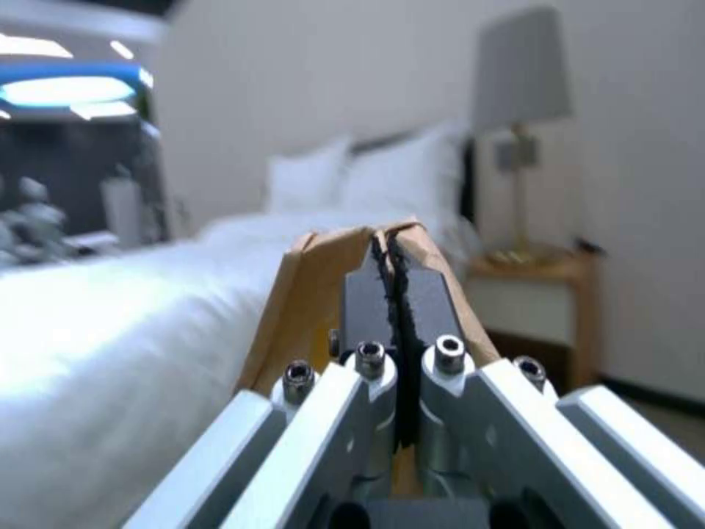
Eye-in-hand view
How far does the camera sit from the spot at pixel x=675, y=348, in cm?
115 cm

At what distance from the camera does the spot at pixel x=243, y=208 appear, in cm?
278 cm

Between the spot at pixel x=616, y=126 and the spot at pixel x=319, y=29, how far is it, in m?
1.50 m

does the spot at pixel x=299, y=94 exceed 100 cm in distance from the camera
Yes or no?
Yes

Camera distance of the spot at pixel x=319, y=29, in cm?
201 cm

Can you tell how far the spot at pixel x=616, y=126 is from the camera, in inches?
47 in

